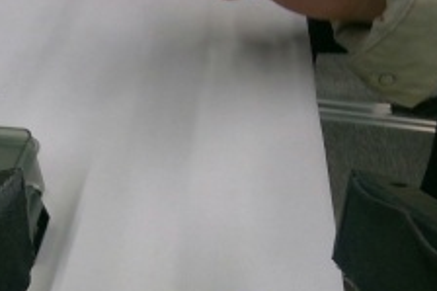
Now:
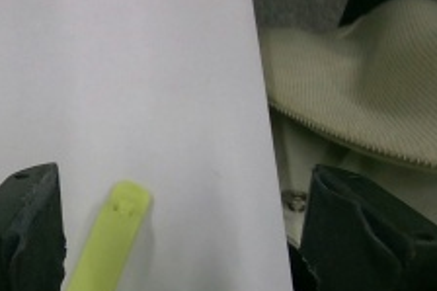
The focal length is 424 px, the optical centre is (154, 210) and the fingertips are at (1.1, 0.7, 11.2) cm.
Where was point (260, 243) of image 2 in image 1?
out of view
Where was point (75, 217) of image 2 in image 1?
out of view
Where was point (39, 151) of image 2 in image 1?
[168, 282]
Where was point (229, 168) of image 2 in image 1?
out of view
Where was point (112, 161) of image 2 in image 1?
out of view
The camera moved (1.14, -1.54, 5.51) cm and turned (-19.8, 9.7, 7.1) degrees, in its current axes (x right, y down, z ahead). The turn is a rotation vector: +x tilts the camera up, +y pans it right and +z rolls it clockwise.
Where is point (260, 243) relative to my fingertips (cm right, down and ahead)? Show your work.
Match in image 1: out of view, so can't triangulate
Depth by eye ≈ 14.2 cm
Right of the camera = (x - centre x) · depth / focal length = (260 - 154) · 14.2 / 424 = 3.5 cm
Down from the camera = (y - centre y) · depth / focal length = (243 - 210) · 14.2 / 424 = 1.1 cm
Offset = (right, down, depth) - fingertips = (3.5, 1.1, 14.2) - (1.1, 0.7, 11.2) = (2.4, 0.4, 3.0) cm
Would the fingertips close on that exact spot? no
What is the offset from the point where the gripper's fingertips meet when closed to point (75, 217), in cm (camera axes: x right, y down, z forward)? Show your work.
Match in image 1: out of view, so can't triangulate
Depth by eye ≈ 13.9 cm
Right of the camera = (x - centre x) · depth / focal length = (75 - 154) · 13.9 / 424 = -2.6 cm
Down from the camera = (y - centre y) · depth / focal length = (217 - 210) · 13.9 / 424 = 0.2 cm
Offset = (right, down, depth) - fingertips = (-2.6, 0.2, 13.9) - (1.1, 0.7, 11.2) = (-3.7, -0.5, 2.7) cm
Would the fingertips close on that exact spot? no
